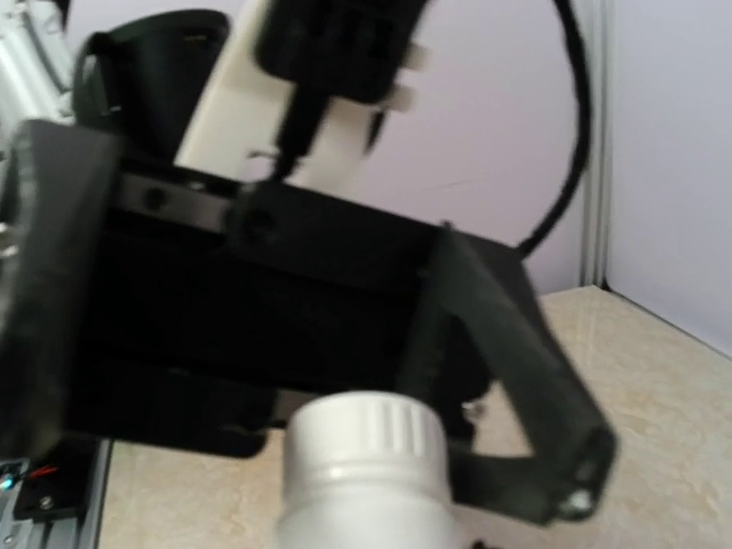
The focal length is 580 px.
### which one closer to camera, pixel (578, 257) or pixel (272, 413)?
Pixel (272, 413).

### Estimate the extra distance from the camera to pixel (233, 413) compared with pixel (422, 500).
2.1 in.

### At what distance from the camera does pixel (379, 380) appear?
6.1 in.

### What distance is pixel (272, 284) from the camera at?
5.5 in.

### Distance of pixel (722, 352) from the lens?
27.1 in.

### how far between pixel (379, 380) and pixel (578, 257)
34.4 in.

